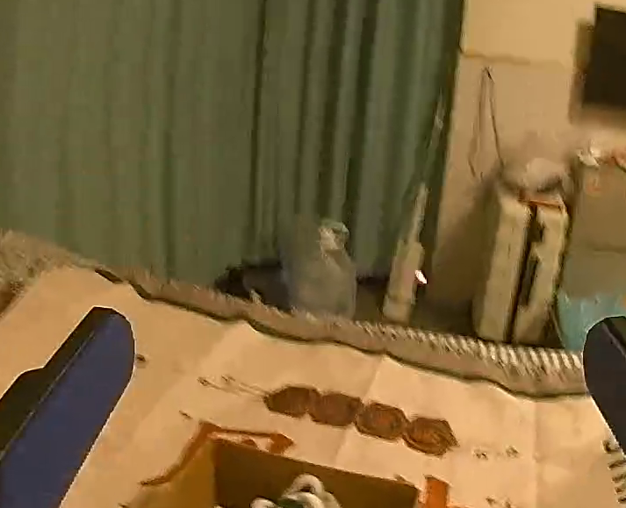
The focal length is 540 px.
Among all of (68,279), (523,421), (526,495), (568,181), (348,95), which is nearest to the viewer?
(526,495)

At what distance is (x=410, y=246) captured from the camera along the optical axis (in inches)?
94.65

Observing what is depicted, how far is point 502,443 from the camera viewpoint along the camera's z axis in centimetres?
67.3

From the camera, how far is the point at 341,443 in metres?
0.67

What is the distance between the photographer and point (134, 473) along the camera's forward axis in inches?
23.65

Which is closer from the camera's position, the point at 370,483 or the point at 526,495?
the point at 370,483

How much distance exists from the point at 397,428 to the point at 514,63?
1.86m

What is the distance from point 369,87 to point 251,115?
57.6 centimetres

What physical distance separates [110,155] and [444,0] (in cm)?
154.8

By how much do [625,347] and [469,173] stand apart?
231.0 cm

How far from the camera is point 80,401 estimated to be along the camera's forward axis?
93 mm

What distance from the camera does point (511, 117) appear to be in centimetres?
214.0

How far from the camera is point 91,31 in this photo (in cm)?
135.6

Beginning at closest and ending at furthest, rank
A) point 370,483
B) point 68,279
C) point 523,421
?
point 370,483
point 523,421
point 68,279

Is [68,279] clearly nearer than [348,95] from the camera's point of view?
Yes

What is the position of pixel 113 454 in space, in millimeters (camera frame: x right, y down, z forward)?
(-250, 259, 617)

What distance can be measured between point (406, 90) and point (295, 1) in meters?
0.67

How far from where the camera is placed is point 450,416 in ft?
2.38

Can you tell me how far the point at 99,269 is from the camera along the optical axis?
0.99 meters

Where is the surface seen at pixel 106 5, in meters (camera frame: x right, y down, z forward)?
(-0.620, -0.694, 1.379)

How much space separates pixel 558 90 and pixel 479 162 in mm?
469

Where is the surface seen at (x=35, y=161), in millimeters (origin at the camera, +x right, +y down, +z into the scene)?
(-736, -213, 1284)
